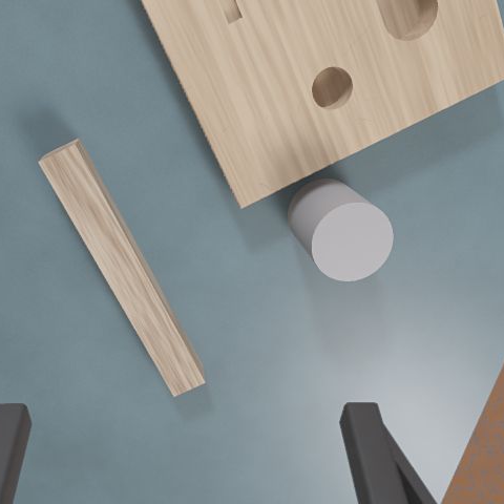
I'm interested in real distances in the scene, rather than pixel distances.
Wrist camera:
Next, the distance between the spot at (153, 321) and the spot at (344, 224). 0.093 m.
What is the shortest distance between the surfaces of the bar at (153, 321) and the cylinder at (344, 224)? 0.066 m.
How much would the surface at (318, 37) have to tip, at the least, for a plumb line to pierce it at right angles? 0 degrees.
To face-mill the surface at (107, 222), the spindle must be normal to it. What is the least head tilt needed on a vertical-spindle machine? 0 degrees.
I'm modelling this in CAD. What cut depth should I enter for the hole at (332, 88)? 0.011 m.
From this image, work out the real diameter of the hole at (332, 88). 0.016 m.
